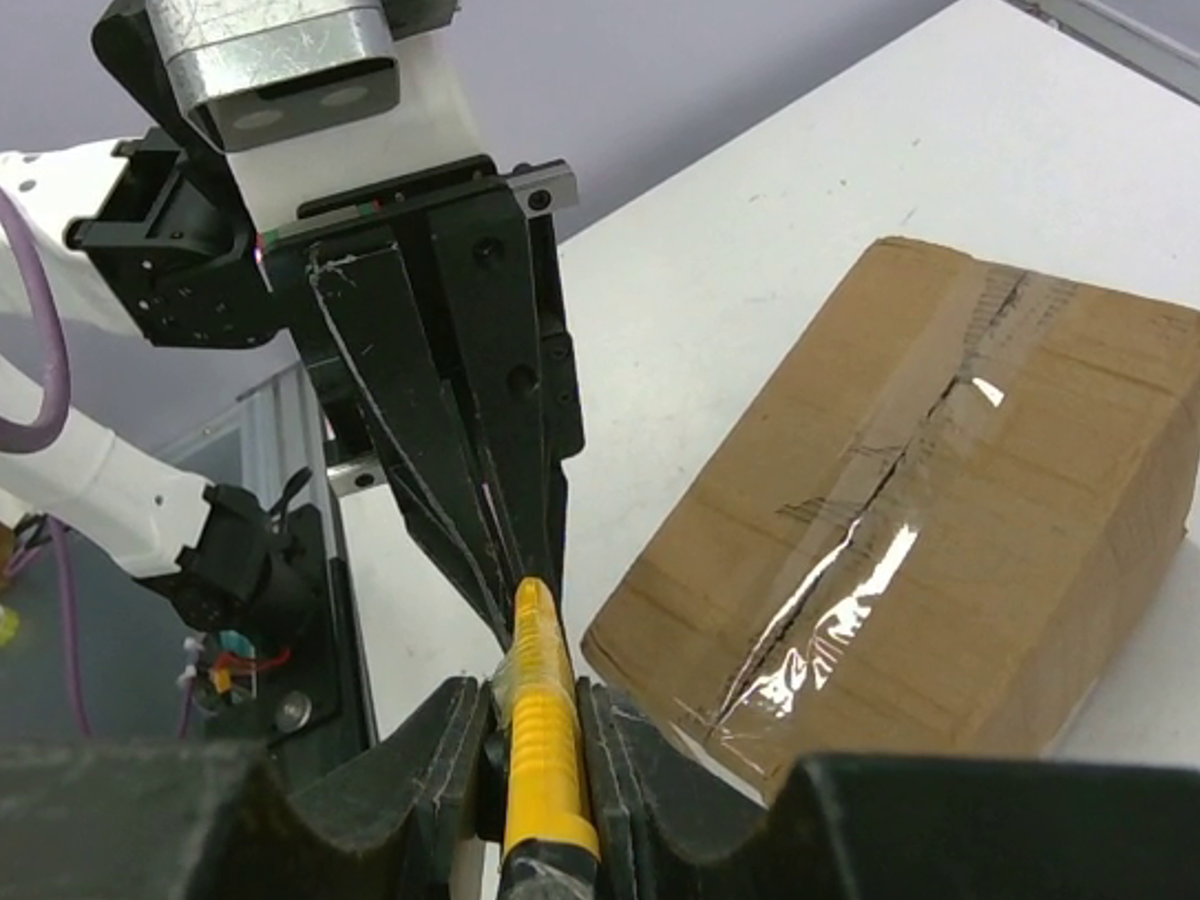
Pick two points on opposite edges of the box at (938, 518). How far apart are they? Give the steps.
True size ≈ 18.2 cm
Opposite edges: (763, 392), (1116, 647)
Size in the image = √((1116 - 763)² + (647 - 392)²) = 435 px
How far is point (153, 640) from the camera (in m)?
0.729
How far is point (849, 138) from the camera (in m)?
0.704
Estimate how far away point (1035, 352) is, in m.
0.338
